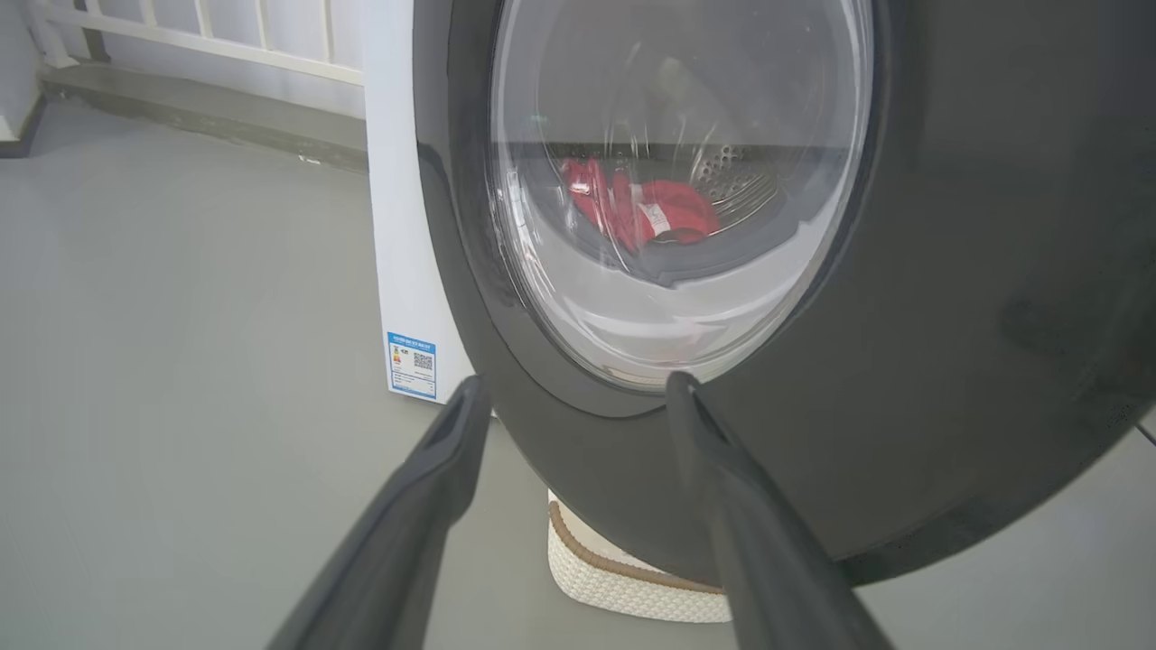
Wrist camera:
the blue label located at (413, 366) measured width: 7 cm
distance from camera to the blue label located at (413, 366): 61 cm
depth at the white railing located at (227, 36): 101 cm
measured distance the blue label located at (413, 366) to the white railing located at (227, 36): 107 cm
